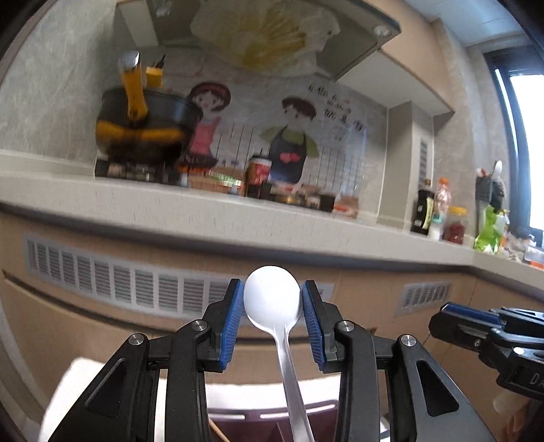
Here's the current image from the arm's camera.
Q: How far is the spot at (384, 160) to the tiled kitchen counter at (201, 209), in cm?
A: 106.8 cm.
Q: Find the real distance, not the image one, between the spot at (194, 224) and the white spoon at (272, 299). Give it in cm.
A: 16.3 cm.
Q: From the camera's point of view, is the tiled kitchen counter at (201, 209) or the white spoon at (272, 299) farther away?
A: The tiled kitchen counter.
Q: How far away does the spot at (302, 85) sit from the point where this was shot, in cm?
A: 84.5 cm.
Q: the spot at (194, 224) or the spot at (307, 356) nearer to camera
A: The spot at (194, 224).
